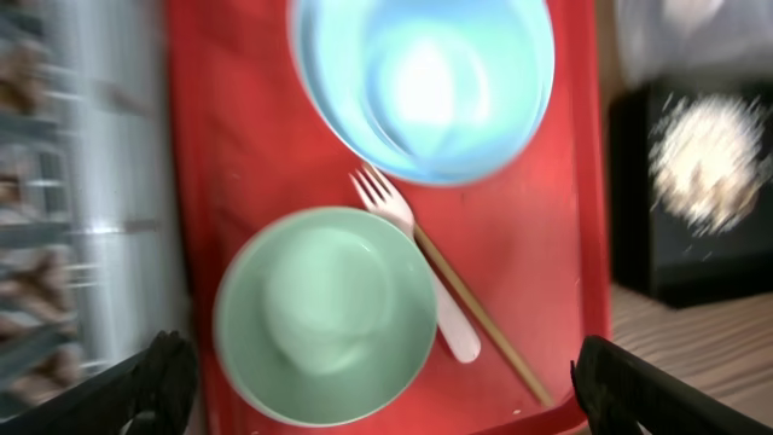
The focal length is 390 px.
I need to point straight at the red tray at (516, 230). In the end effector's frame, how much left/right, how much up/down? 9.9cm to the right / 6.7cm down.
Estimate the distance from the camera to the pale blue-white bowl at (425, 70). Roughly 27.1cm.
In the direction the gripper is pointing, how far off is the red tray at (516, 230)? Roughly 19.4cm.
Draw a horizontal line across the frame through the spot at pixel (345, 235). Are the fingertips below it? Yes.
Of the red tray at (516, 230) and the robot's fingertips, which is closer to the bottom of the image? The robot's fingertips.
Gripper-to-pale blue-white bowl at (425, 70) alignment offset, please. 2.7cm to the right / 4.5cm up.
